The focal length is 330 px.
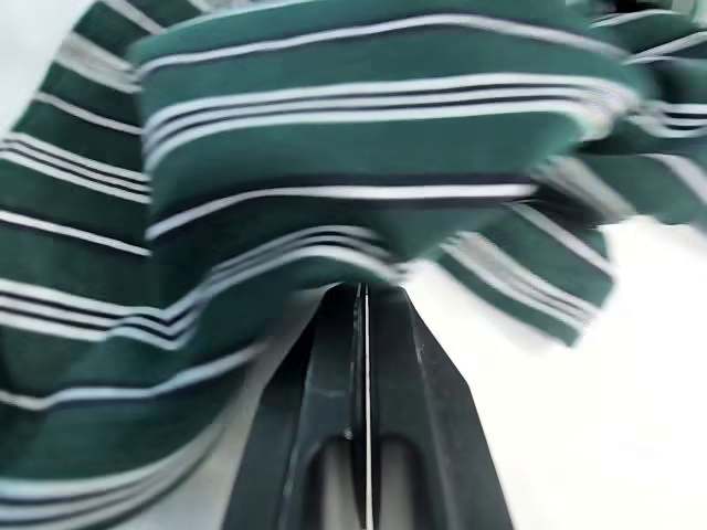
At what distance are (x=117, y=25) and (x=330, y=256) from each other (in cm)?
11.4

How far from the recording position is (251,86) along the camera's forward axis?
0.078 m

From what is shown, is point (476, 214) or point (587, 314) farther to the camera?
point (587, 314)

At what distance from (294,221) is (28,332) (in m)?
0.076

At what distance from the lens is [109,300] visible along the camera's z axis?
92 mm

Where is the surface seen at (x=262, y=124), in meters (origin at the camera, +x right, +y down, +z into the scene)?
(-0.020, -0.035, 0.074)

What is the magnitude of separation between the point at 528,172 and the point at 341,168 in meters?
0.041

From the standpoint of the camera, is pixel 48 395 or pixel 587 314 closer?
pixel 48 395

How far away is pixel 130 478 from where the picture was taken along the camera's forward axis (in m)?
0.083

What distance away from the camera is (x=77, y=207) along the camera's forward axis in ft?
0.318

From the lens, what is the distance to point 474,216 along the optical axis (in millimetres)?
76

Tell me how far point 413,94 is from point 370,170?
23mm

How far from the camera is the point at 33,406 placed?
8.4 centimetres

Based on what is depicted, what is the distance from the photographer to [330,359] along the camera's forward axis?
0.063 metres

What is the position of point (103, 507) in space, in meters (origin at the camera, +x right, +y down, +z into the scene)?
(-0.061, 0.055, 0.081)

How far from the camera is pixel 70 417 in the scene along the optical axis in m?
0.084

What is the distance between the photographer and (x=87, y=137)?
0.104 meters

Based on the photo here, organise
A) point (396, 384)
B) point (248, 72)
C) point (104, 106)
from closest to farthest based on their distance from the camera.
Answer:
point (396, 384) < point (248, 72) < point (104, 106)

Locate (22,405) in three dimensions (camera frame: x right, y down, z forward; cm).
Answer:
(-8.3, 3.1, 8.3)

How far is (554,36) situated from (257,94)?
7.0cm

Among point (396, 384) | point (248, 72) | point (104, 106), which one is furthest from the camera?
point (104, 106)

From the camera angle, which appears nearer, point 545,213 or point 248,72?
point 248,72
